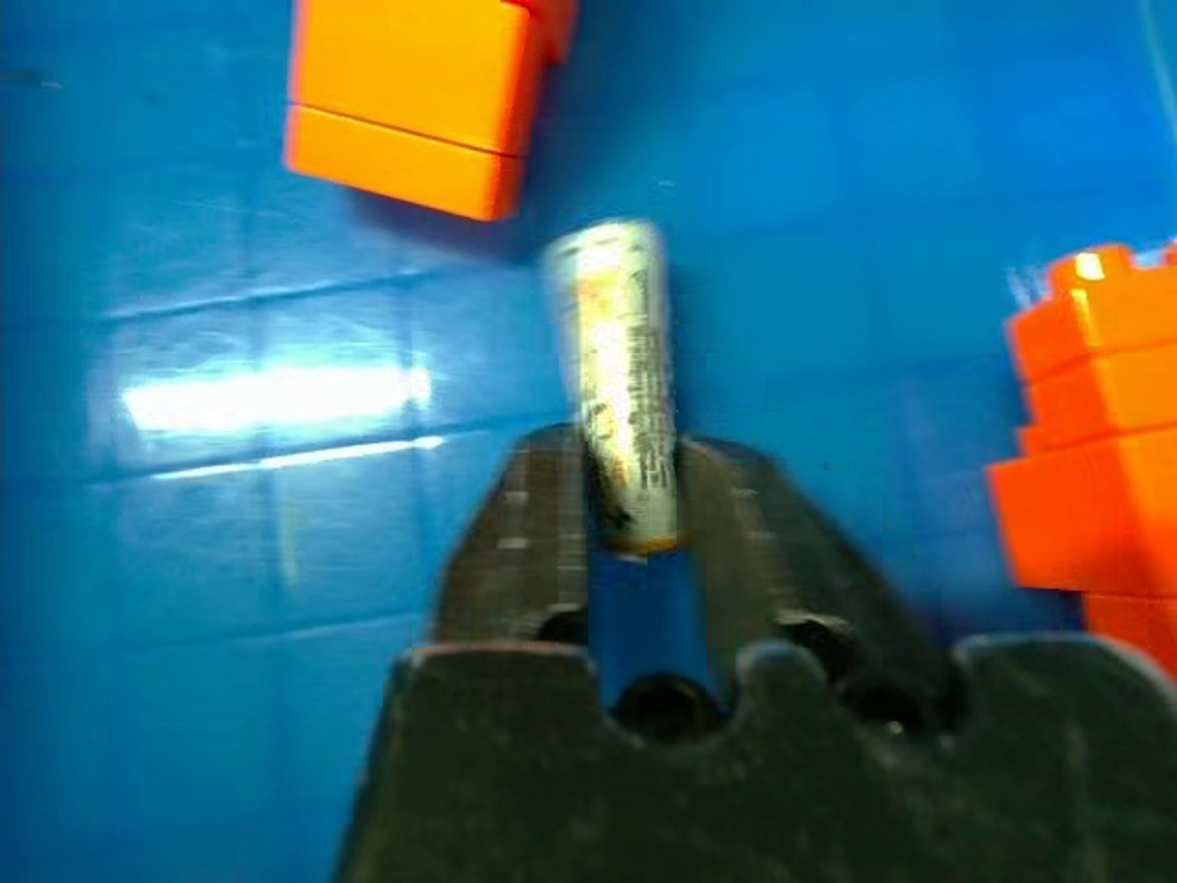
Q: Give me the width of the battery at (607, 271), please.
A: 1.5 cm
